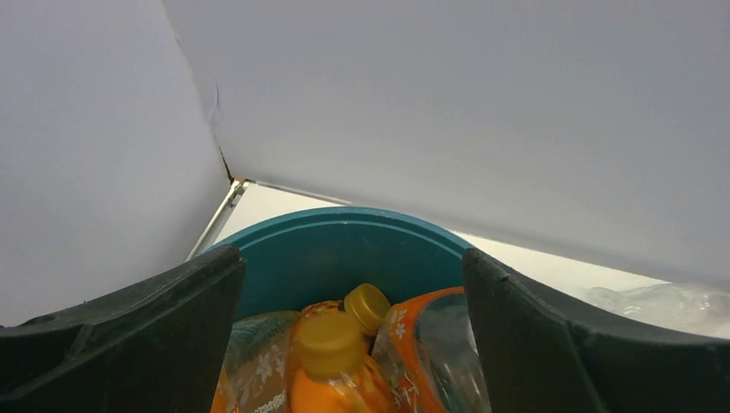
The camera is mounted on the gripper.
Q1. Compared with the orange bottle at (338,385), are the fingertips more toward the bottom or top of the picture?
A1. top

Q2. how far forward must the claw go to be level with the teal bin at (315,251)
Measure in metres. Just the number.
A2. 0.064

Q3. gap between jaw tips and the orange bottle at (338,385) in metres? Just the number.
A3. 0.109

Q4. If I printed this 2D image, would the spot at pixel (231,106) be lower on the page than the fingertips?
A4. no

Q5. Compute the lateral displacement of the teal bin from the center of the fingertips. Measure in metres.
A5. left: 0.029

